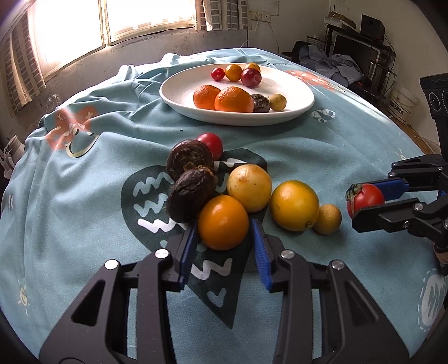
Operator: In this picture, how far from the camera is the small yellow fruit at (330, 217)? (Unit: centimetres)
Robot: Around 11 cm.
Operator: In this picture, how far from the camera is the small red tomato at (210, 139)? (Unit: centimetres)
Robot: Around 16 cm.
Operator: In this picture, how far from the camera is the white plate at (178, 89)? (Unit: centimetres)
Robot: Around 27 cm.
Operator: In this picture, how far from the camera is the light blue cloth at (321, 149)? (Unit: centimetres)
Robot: Around 17 cm.
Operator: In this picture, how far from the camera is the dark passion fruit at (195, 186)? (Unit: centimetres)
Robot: Around 11 cm.
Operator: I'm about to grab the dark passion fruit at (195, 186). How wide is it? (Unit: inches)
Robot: Around 1 in.
